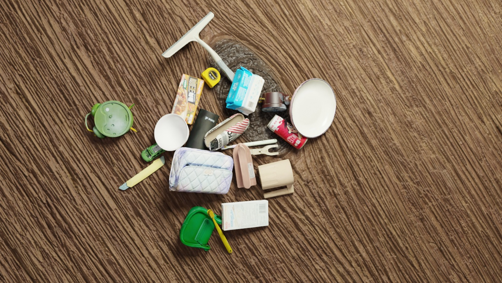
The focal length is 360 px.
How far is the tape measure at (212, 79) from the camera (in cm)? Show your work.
Edge pixels: (206, 69), (217, 83)
Physical size across the line of sight ≈ 6.0 cm
Size in the image = √((217 - 206)² + (83 - 69)²) = 18 px
Distance from the camera = focal length × physical size / size in the image = 360 × 6.0 / 18 = 120.0 cm
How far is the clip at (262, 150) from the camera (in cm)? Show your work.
Edge pixels: (250, 149), (277, 146)
Physical size across the line of sight ≈ 9.2 cm
Size in the image = √((277 - 250)² + (149 - 146)²) = 27 px
Distance from the camera = focal length × physical size / size in the image = 360 × 9.2 / 27 = 122.7 cm
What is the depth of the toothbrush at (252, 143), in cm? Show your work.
Edge pixels: (221, 148), (277, 140)
Physical size across the line of sight ≈ 18.8 cm
Size in the image = √((277 - 221)² + (148 - 140)²) = 57 px
Distance from the camera = focal length × physical size / size in the image = 360 × 18.8 / 57 = 118.7 cm
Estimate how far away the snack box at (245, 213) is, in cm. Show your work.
Edge pixels: (221, 217), (268, 212)
Physical size across the line of sight ≈ 15.3 cm
Size in the image = √((268 - 221)² + (217 - 212)²) = 47 px
Distance from the camera = focal length × physical size / size in the image = 360 × 15.3 / 47 = 117.2 cm
